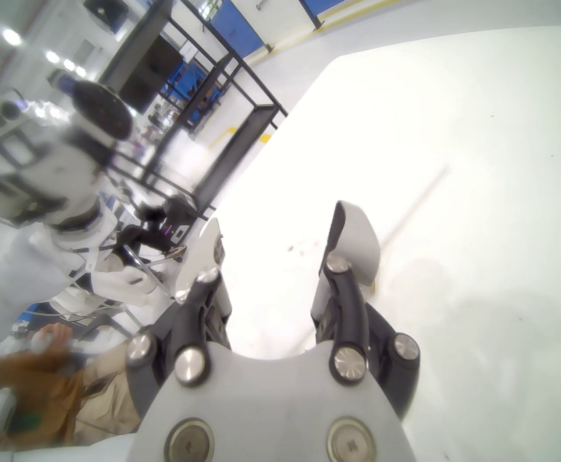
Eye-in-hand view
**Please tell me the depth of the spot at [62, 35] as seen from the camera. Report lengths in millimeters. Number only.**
3198

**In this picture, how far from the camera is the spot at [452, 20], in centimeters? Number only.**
111.5

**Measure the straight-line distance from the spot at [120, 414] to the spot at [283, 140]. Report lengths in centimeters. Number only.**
90.7

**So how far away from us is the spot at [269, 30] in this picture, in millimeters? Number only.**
3097

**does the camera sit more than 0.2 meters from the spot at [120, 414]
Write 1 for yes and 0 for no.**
1

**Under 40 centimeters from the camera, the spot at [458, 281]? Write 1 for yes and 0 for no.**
1

